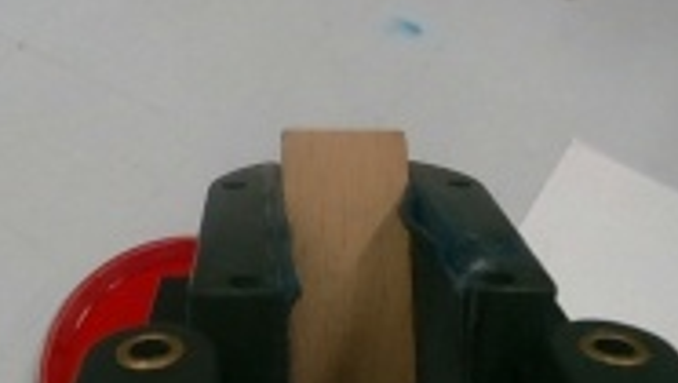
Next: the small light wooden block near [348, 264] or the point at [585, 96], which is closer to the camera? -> small light wooden block near [348, 264]
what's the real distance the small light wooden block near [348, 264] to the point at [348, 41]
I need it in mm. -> 197
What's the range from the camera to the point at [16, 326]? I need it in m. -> 0.226
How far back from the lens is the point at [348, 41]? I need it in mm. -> 284
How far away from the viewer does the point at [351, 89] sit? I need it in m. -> 0.273
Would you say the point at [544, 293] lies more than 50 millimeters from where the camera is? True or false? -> true
